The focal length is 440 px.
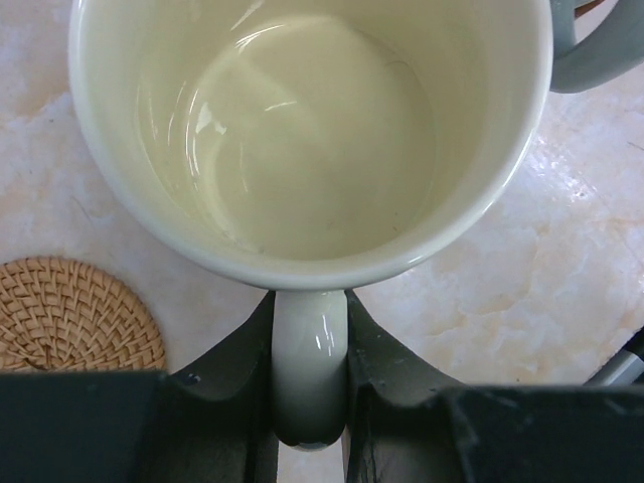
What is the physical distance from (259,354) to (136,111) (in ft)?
0.234

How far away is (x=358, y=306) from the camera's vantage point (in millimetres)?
124

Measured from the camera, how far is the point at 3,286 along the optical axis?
7.23 inches

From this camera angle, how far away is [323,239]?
13.7 centimetres

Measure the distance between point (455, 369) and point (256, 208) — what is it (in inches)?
4.95

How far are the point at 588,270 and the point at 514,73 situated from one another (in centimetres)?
14.2

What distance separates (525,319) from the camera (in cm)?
20.2

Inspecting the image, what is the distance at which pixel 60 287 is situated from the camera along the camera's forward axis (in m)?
0.186

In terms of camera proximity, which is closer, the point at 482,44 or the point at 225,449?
the point at 225,449

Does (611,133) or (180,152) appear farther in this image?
(611,133)

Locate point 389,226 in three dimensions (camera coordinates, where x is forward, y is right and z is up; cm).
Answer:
(13.3, 2.0, 0.4)

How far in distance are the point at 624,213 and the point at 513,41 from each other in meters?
0.144

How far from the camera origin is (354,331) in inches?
4.08

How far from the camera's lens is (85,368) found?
186mm

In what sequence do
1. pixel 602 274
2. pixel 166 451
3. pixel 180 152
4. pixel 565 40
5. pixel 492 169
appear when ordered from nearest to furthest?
pixel 166 451 < pixel 492 169 < pixel 180 152 < pixel 565 40 < pixel 602 274

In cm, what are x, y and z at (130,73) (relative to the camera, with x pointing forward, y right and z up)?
(10.8, -4.8, 4.2)

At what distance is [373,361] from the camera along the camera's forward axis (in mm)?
86

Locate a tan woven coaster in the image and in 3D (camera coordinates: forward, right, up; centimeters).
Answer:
(50, 315), at (18.5, -11.8, -3.2)

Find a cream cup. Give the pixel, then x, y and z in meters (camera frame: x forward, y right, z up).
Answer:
(311, 132), at (0.140, -0.004, 0.035)
